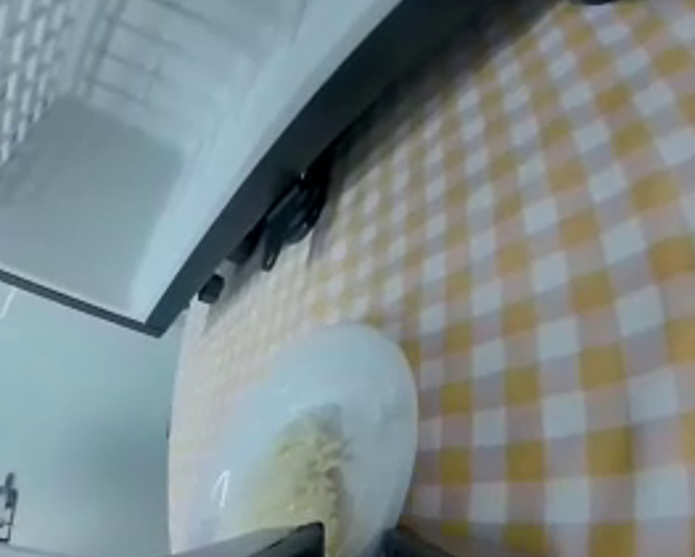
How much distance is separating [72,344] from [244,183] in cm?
138.1

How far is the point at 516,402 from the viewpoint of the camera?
90 mm

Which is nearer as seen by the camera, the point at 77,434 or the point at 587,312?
the point at 587,312

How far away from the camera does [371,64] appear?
0.541 ft

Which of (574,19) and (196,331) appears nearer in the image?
(574,19)

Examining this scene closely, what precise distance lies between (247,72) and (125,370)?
129.3cm

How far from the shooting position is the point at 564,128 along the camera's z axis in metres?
0.111

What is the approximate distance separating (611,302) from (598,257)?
0.012m

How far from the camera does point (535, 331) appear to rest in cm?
9.4

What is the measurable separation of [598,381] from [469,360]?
0.038m

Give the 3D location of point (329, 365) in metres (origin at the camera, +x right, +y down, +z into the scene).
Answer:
(-0.007, 0.032, 0.148)

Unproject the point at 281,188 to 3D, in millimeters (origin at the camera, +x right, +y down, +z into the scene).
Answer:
(-36, -50, 223)

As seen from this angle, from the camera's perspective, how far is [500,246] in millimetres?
115

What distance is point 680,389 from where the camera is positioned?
0.061 meters

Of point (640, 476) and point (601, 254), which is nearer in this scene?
point (640, 476)

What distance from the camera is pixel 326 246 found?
0.217m

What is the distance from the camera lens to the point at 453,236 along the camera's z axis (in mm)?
135
